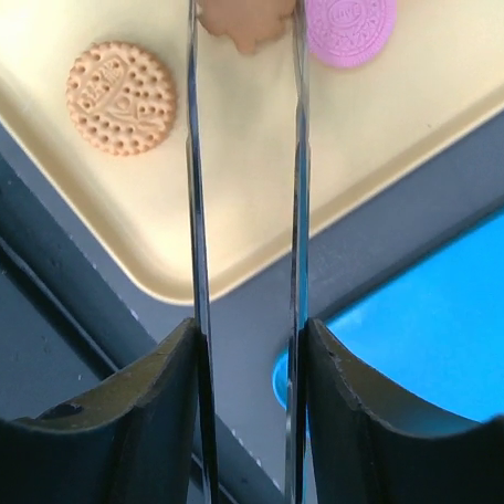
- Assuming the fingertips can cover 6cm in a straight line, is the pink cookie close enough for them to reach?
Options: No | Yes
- No
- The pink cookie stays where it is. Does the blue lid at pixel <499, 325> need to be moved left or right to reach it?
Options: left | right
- left
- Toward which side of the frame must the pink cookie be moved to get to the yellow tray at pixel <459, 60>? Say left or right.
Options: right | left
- right
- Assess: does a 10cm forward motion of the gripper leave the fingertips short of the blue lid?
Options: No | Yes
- No
